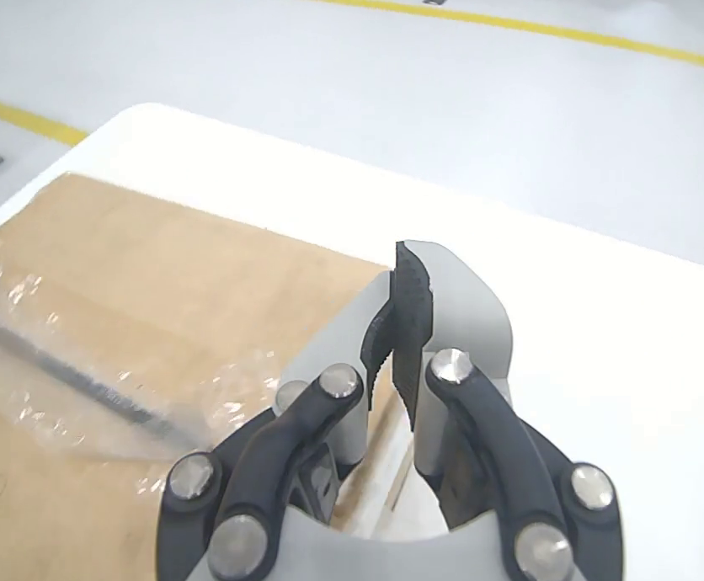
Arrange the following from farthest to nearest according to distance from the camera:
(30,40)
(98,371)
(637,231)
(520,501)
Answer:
(30,40)
(637,231)
(98,371)
(520,501)

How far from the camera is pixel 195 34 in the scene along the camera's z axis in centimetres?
212.3

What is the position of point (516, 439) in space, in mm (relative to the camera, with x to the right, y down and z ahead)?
(29, 28, 71)

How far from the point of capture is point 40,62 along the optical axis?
2.230m

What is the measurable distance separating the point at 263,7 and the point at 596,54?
5.780ft

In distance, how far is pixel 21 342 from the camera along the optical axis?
0.783ft

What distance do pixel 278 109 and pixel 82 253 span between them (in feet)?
5.144

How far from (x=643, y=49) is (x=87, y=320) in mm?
2193

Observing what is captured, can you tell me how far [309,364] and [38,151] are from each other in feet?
7.196

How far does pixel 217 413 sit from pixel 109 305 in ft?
0.340

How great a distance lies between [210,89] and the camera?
1.811 metres

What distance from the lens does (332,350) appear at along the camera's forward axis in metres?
0.099

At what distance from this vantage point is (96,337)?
0.233 m

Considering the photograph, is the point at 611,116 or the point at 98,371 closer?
the point at 98,371

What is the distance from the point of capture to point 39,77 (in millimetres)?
2128

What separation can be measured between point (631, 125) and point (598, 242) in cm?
130.9

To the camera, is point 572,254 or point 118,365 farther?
point 572,254

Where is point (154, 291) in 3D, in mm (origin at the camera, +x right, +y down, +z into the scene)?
(-115, 1, 244)

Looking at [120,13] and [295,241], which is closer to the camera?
[295,241]

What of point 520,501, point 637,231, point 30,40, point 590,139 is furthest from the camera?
point 30,40

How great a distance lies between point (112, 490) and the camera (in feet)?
0.615

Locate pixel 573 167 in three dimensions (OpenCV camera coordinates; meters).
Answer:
(0.723, -0.406, 1.256)

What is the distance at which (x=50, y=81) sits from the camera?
2.083 meters
